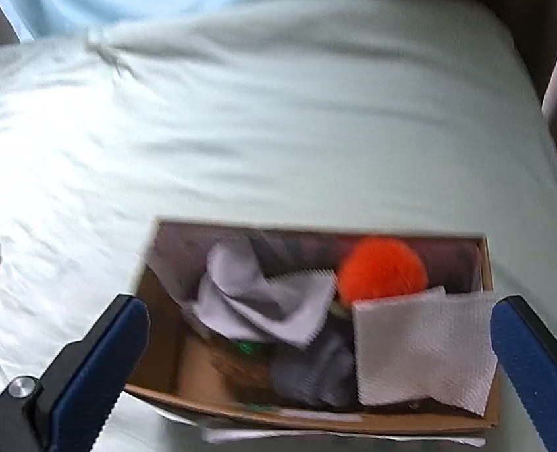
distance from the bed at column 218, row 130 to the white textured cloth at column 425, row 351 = 42.5 centimetres
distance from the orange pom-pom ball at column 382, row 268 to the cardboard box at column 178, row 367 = 23.7 centimetres
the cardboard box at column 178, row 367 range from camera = 39.7 centimetres
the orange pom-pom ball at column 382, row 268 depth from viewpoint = 30.0 centimetres
